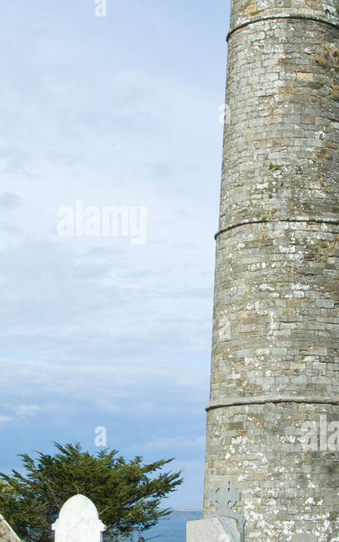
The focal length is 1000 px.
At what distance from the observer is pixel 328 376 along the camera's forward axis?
19.3m

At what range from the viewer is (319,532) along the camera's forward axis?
18.6 metres

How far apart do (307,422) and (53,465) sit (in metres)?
19.5

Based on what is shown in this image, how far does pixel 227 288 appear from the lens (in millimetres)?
20084

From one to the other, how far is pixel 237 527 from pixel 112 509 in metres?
19.0

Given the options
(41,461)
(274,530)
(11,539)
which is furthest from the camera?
(41,461)

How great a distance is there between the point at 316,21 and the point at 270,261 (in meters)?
5.08

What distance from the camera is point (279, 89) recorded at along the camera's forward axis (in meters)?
20.2

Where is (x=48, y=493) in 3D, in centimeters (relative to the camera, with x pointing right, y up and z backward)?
(-439, -808, -3612)

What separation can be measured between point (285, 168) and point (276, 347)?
11.6 ft

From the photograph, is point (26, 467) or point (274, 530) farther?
point (26, 467)

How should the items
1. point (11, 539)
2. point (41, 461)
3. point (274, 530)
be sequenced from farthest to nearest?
point (41, 461)
point (11, 539)
point (274, 530)

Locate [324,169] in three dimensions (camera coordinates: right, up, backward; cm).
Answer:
(306, 201, -2002)

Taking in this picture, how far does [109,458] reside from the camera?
37.3 m

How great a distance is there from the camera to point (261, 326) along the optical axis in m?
19.4

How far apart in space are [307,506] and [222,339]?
3618 millimetres

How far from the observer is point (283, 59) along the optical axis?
2026 centimetres

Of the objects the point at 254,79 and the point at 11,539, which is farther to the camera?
the point at 11,539

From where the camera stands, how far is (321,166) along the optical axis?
787 inches

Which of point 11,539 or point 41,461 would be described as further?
point 41,461

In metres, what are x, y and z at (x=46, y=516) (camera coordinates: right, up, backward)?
(-4.45, -8.91, -36.06)

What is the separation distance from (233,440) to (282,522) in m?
1.78

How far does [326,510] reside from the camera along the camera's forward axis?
18.8m
